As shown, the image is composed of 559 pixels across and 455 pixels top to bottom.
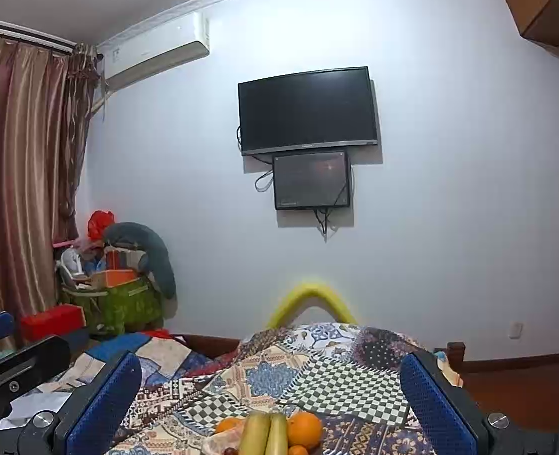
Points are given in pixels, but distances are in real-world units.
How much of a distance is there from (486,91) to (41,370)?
6.349 feet

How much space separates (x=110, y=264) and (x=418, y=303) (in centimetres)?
180.2

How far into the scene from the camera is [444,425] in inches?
2.88

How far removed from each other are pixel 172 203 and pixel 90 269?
683 mm

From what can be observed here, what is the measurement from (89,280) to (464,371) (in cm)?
230.4

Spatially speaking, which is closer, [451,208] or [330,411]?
[330,411]

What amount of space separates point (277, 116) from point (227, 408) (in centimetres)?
141.0

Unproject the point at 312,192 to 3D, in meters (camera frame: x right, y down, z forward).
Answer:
(0.163, -0.179, 1.559)

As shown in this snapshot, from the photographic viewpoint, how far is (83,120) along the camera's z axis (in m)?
1.935

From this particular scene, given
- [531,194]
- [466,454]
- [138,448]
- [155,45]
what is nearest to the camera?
[466,454]

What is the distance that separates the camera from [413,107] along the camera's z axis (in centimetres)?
145.1

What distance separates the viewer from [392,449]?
391 mm

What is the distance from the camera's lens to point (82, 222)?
2.023 m

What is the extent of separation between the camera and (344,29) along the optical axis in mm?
1508

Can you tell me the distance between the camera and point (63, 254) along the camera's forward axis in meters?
1.724

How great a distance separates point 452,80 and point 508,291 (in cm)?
119.0

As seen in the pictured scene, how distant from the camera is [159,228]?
1.907m

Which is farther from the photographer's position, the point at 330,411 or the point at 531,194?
the point at 531,194

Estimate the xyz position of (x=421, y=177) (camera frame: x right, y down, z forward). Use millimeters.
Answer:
(725, -276, 1472)

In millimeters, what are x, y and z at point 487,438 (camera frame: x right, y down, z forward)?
(59, 54, 56)

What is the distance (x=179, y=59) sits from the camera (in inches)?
69.90

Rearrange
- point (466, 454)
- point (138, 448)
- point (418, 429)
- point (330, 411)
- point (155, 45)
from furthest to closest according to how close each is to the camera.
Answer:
point (155, 45), point (330, 411), point (418, 429), point (138, 448), point (466, 454)

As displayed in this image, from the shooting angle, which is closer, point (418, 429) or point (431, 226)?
point (418, 429)
